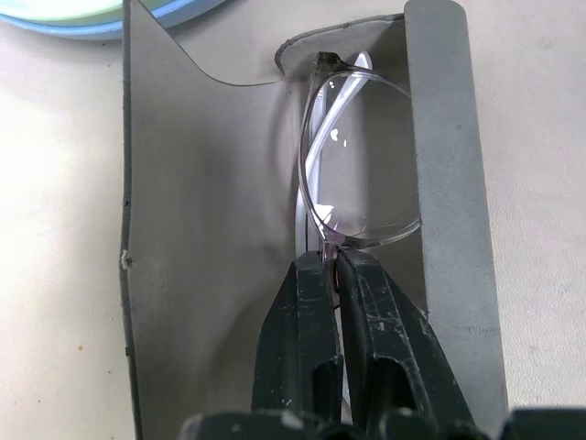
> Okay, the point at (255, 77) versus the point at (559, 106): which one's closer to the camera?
The point at (559, 106).
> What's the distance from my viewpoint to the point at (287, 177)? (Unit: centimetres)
13.2 cm.
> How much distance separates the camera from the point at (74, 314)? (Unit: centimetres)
16.1 cm.
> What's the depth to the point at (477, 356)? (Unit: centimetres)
9.1 cm.
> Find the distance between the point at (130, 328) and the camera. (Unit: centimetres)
6.7 cm.
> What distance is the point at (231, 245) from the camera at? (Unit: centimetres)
12.2 cm.
